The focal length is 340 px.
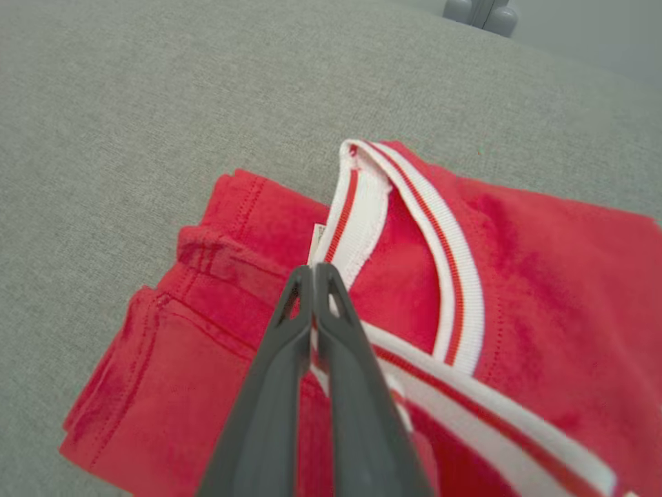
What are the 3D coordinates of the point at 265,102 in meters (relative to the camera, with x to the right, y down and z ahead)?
(-0.045, -0.101, 0.231)

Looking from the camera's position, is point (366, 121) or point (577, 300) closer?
point (577, 300)

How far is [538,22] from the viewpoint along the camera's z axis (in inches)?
19.87

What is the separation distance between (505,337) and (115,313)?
19.3cm

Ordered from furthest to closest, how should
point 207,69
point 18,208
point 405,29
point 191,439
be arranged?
point 405,29 > point 207,69 > point 18,208 > point 191,439

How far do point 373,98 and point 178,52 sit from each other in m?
0.154

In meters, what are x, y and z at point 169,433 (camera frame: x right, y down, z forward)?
(-0.073, 0.085, 0.149)

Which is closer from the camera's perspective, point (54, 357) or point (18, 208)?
point (54, 357)

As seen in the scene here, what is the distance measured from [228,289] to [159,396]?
2.33 inches

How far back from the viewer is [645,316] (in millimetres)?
168

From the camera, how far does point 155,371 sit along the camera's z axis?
6.15 inches

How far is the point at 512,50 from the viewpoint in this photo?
10.87 inches

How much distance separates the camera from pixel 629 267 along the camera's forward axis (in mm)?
175

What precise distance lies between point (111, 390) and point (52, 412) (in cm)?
4.5

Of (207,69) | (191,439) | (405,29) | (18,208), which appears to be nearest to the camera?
(191,439)

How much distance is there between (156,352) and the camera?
159 millimetres

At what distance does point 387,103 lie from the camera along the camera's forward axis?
0.236 metres

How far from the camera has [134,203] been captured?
7.78 inches

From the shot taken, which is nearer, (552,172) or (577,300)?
(577,300)

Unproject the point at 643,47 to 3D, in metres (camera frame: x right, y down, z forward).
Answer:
(0.423, -0.271, 0.470)

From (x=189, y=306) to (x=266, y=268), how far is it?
45 mm

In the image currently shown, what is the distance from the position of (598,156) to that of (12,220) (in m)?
0.378

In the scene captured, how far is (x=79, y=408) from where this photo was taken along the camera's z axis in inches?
5.92
